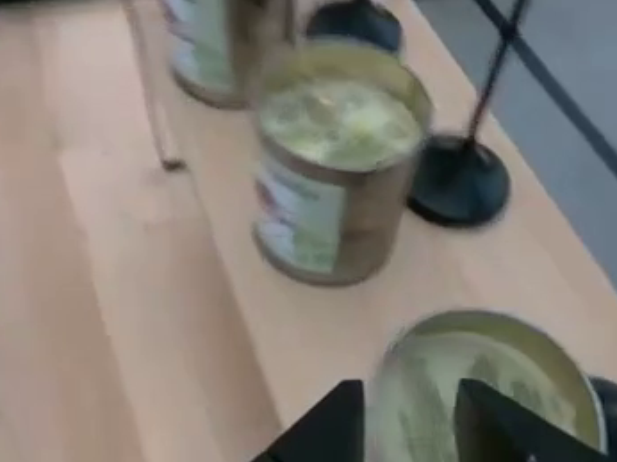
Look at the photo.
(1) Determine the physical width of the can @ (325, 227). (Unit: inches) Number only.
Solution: 2.6
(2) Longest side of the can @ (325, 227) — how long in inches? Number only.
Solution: 4.4
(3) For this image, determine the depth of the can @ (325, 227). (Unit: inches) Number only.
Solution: 10.0
